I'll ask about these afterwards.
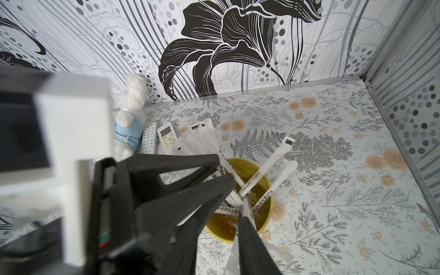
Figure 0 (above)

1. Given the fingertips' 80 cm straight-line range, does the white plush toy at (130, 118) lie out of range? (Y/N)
N.
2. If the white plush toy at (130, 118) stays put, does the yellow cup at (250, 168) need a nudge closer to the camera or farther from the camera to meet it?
farther
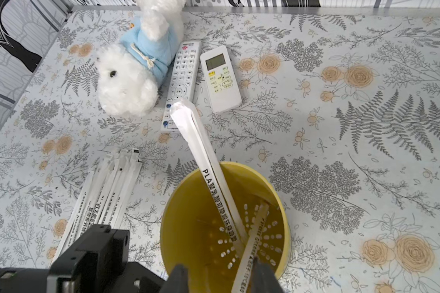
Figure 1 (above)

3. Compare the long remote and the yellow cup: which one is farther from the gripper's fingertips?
long remote
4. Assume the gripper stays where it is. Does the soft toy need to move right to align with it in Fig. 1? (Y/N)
Y.
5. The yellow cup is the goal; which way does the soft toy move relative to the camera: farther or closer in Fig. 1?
closer
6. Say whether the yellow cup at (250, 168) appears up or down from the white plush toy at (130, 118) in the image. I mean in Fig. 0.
down
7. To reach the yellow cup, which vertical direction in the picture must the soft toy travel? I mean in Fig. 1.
down
